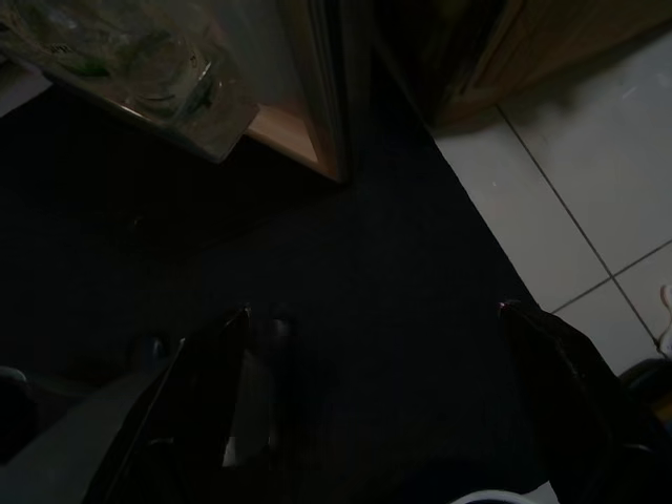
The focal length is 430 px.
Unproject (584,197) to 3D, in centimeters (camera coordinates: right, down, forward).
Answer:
(38.5, -7.3, 65.1)

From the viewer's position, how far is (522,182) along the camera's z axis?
2.149 feet

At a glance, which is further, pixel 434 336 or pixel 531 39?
pixel 434 336

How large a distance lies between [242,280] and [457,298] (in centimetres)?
32.8

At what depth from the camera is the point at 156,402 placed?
0.075 m

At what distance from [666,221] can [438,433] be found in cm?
47.2

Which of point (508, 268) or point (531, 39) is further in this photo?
point (508, 268)

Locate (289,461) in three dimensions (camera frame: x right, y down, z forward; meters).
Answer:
(-0.066, 0.321, 0.630)

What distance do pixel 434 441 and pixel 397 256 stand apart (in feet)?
0.926

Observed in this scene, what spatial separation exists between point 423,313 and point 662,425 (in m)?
0.587

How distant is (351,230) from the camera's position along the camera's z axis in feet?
2.125

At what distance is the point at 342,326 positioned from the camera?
646mm

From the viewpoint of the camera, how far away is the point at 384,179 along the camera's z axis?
25.62 inches

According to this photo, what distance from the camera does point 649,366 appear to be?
580 mm

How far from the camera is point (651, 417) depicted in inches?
2.78

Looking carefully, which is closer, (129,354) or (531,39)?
(531,39)

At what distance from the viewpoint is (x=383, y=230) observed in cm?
64.9

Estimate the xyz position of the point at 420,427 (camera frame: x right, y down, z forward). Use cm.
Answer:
(13.1, 27.4, 63.7)

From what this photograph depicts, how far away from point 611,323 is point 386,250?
0.356 metres

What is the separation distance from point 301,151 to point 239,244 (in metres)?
0.168

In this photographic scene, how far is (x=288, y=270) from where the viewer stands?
647 mm
